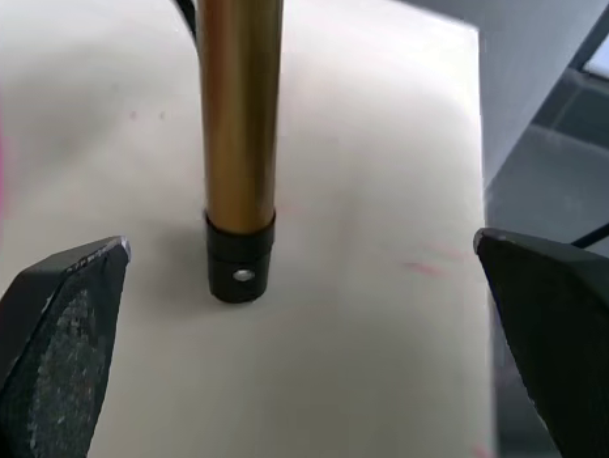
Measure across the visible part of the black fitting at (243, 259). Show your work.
Actual span ≈ 2.6 cm
Endpoints: (208, 259), (269, 259)
Apparent span = 269 - 208 = 61 px
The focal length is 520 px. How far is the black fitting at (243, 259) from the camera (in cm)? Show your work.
Distance = focal length * actual span / apparent span = 520 * 2.6 / 61 = 22.2 cm
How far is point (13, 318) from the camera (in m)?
0.065
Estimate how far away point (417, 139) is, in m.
0.397
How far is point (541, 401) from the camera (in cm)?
8.0
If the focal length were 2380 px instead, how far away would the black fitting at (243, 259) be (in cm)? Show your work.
Distance = focal length * actual span / apparent span = 2380 * 2.6 / 61 = 101.4 cm
